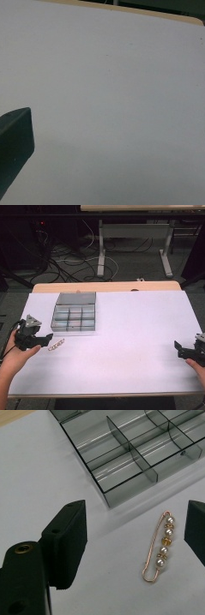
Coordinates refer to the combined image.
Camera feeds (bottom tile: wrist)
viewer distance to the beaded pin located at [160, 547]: 185 mm
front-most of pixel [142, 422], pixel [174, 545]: pixel [174, 545]
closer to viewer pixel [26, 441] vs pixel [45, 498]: pixel [45, 498]
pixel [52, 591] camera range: 193 mm
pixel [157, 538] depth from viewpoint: 190 mm
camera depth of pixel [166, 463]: 182 mm
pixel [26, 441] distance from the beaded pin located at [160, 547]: 259 mm
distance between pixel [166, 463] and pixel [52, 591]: 173 mm
